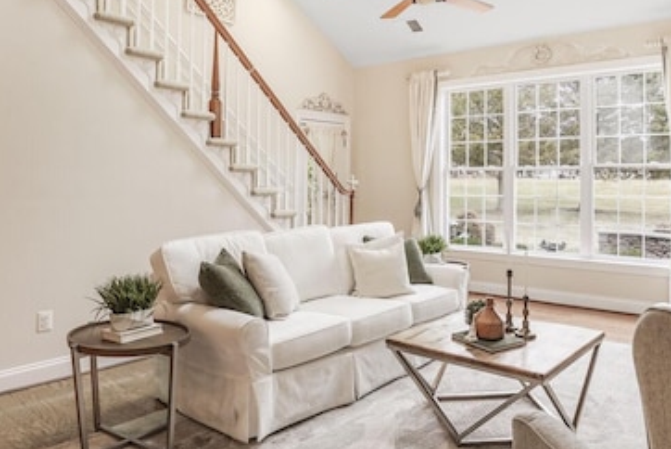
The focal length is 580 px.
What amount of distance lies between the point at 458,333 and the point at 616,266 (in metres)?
3.32

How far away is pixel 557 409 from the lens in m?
2.97

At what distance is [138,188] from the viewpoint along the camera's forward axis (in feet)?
14.2

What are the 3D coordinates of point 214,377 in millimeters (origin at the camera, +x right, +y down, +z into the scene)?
(-612, 777, 3135)

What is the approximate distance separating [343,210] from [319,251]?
1887 mm

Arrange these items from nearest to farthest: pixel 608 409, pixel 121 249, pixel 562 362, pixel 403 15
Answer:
pixel 562 362 < pixel 608 409 < pixel 121 249 < pixel 403 15

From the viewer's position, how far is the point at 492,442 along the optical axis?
9.51 feet

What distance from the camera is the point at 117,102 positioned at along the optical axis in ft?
13.7

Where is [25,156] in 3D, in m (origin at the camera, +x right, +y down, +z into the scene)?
(-1.94, -0.44, 3.81)

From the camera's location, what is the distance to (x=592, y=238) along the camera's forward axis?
5.85 m

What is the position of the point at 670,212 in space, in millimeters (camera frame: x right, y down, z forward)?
(3229, -116, 5365)

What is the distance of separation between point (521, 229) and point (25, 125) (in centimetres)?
485

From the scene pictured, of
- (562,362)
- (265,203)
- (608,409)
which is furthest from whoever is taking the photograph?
(265,203)

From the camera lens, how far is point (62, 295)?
13.3 feet

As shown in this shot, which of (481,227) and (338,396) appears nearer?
(338,396)

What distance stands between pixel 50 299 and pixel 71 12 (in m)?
1.89

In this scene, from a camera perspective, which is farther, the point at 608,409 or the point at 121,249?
the point at 121,249

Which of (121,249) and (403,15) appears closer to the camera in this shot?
(121,249)

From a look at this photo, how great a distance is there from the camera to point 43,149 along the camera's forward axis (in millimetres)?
3884

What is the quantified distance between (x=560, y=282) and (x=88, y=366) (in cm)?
447

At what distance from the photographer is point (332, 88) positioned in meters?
7.46

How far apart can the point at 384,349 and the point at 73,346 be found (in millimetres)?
1745

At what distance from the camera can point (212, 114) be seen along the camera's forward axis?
4602 millimetres
